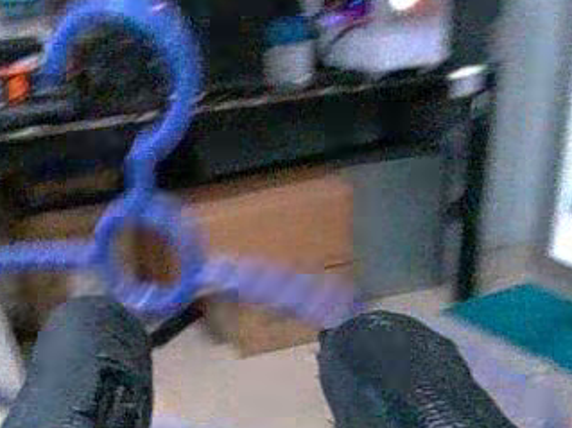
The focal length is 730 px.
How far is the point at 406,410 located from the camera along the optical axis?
74mm

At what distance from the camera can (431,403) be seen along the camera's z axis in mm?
74

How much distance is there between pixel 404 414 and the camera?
73mm

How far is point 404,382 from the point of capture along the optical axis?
78 mm
